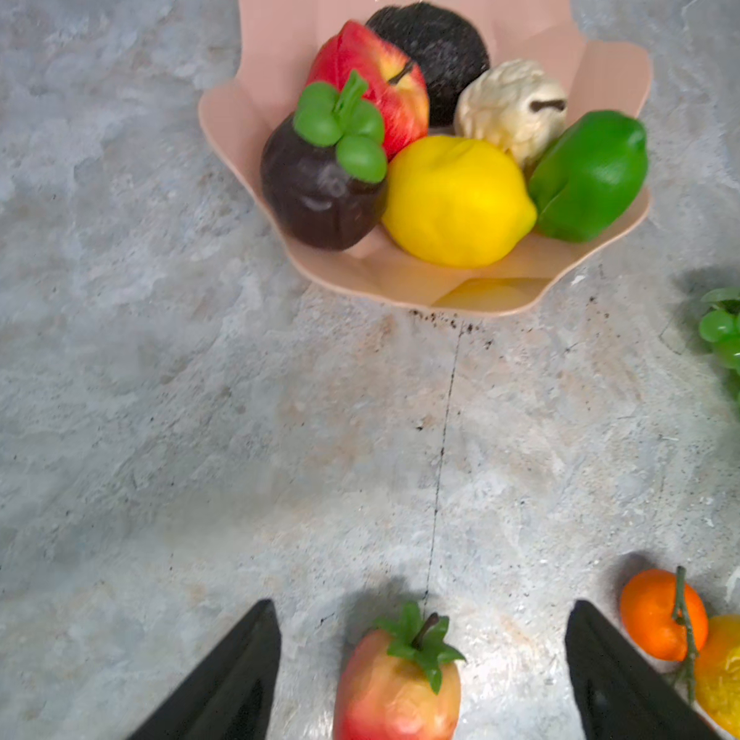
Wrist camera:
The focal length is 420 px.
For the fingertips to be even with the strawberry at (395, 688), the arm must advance 4.5 centimetres.
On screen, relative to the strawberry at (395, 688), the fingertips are higher.
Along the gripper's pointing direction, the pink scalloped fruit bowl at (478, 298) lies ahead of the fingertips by 15.1 centimetres.
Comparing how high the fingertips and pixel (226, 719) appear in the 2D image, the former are higher.
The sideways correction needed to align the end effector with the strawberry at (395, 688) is 1.0 centimetres to the left.
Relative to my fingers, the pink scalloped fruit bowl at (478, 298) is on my right.
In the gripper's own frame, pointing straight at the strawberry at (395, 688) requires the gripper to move down.
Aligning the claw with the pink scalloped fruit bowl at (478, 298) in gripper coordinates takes 3.2 centimetres to the right and 2.6 centimetres up.
